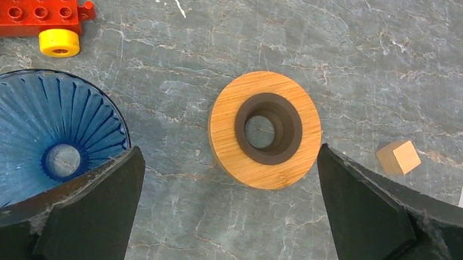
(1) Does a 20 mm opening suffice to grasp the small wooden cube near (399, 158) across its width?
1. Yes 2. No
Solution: 2
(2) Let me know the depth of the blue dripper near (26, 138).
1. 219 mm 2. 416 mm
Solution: 1
